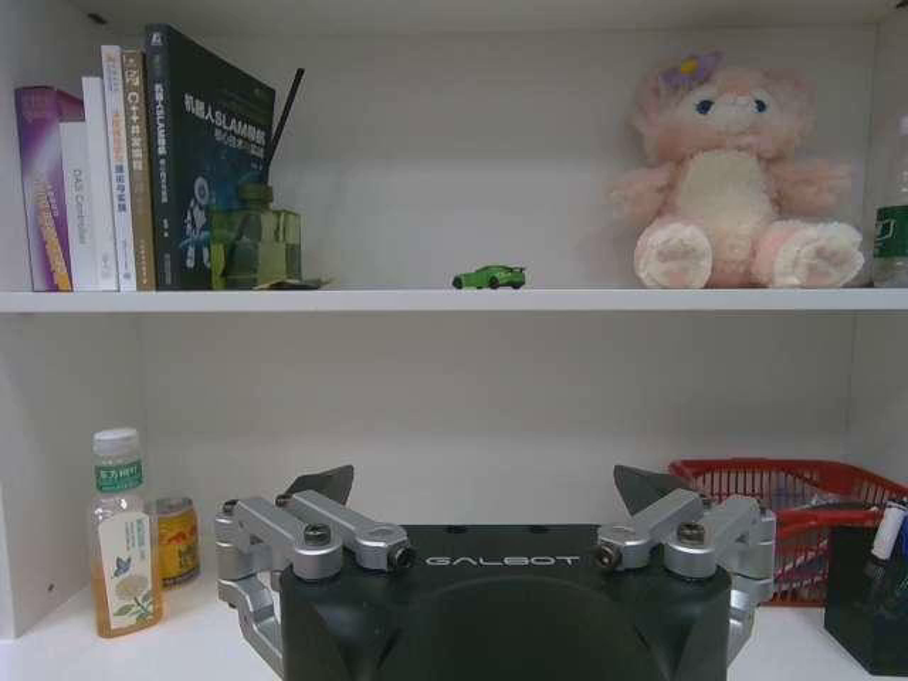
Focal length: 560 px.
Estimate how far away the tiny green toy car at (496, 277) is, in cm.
60.0
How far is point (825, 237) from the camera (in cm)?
49.9
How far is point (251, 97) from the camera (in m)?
0.669
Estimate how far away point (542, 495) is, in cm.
76.5
